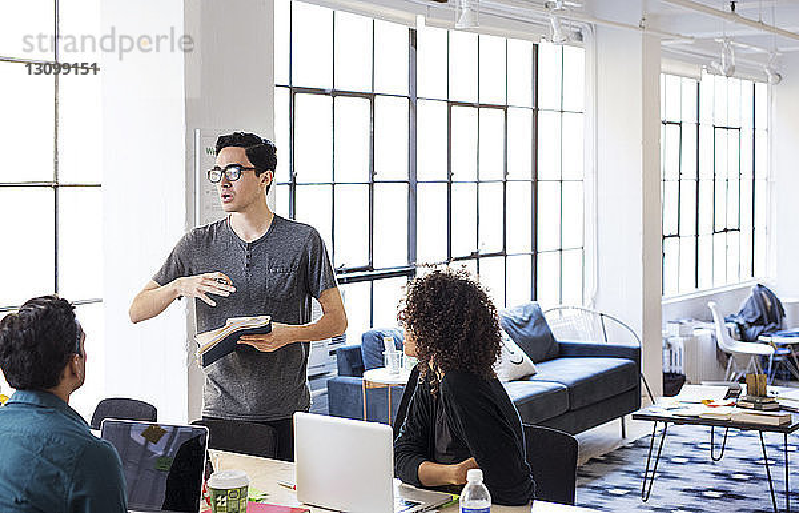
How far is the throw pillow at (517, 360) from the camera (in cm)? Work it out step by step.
Endpoints: (503, 330), (503, 383)
Real size ~ 36.3 cm
Size in the image = 383 - 330 = 53 px
Focal length ~ 1130 px
Depth = focal length * real size / size in the image = 1130 * 36.3 / 53 = 773.9 cm
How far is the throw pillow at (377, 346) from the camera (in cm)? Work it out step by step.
Endpoints: (360, 348), (403, 348)
Real size ~ 25.5 cm
Size in the image = 403 - 360 = 43 px
Depth = focal length * real size / size in the image = 1130 * 25.5 / 43 = 670.1 cm
